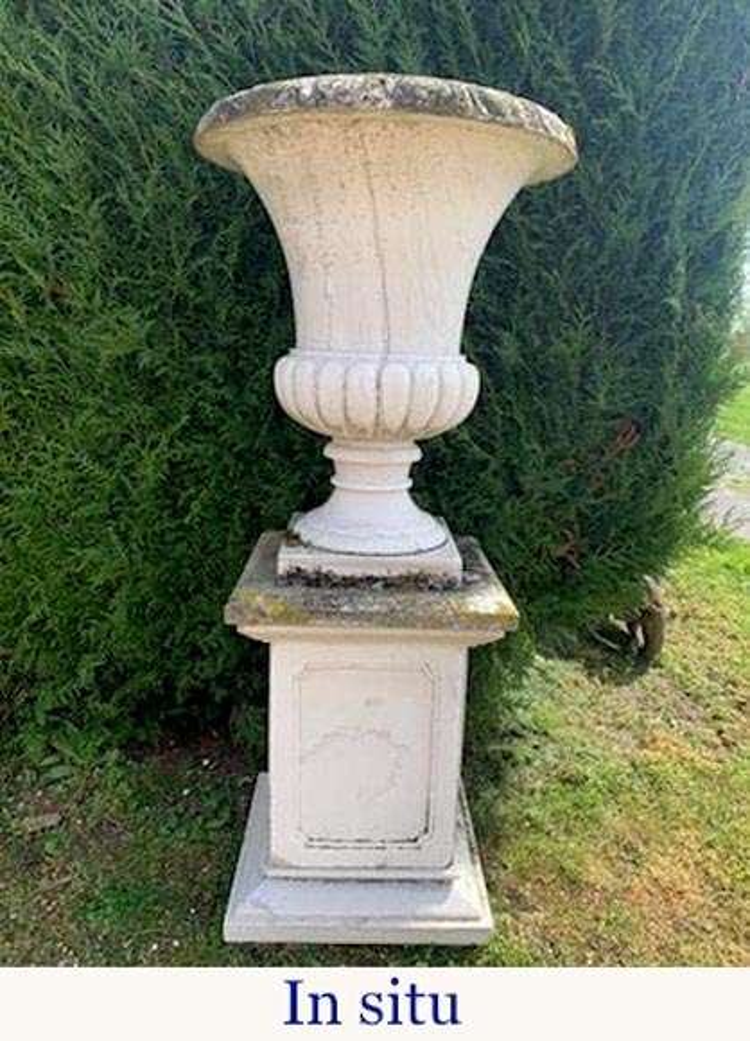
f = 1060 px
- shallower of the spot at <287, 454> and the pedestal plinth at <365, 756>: pedestal plinth at <365, 756>
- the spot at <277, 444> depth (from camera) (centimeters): 227.7
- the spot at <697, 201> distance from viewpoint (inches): 85.0
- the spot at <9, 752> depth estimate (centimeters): 255.6
